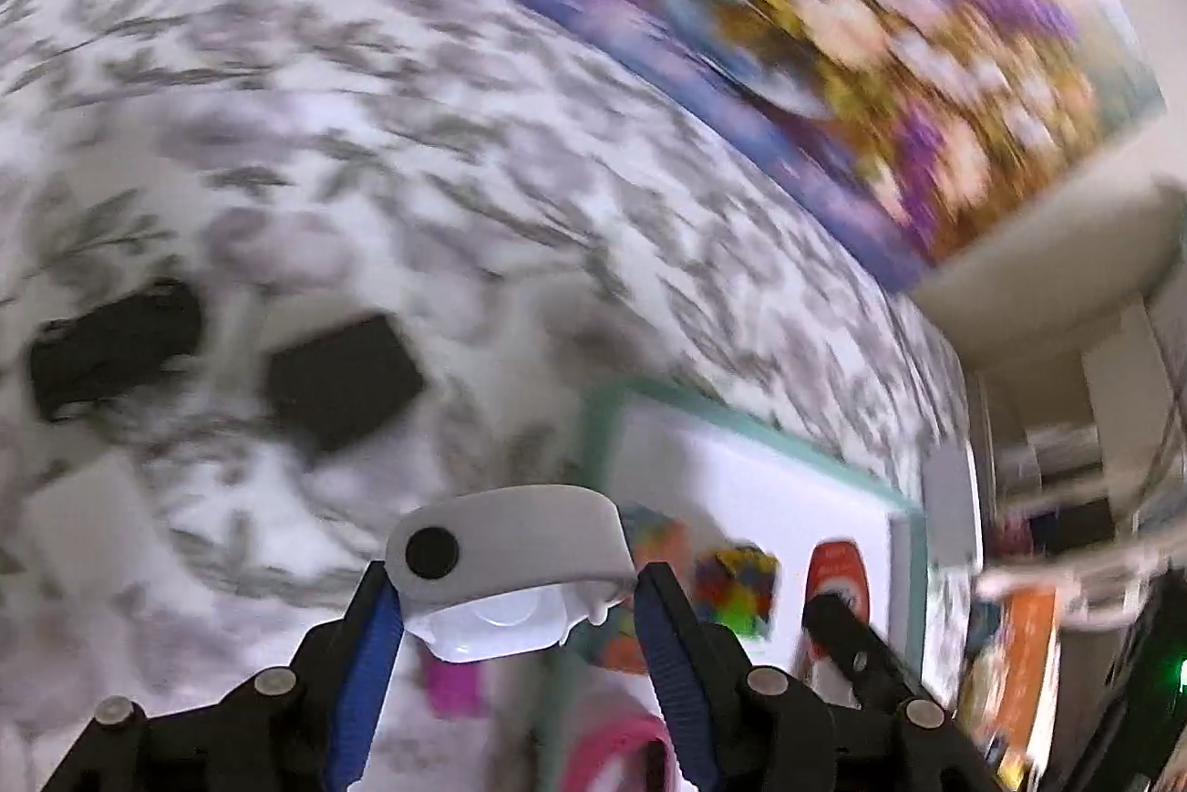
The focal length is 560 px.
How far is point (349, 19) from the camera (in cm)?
25.9
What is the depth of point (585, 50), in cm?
33.9
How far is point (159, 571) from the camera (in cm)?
16.2
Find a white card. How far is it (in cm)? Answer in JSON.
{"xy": [89, 526], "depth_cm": 15.3}
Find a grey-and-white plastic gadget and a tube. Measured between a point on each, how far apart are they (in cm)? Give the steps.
Grey-and-white plastic gadget: at (518, 540), depth ≈ 9.6 cm
Tube: at (837, 572), depth ≈ 18.2 cm
Gap in the image plane ≈ 12.6 cm
Depth gap = 18.2 − 9.6 = 8.6 cm
Total distance = √(gap in the image plane² + depth gap²) = √(12.6² + 8.6²) = 15.3 cm
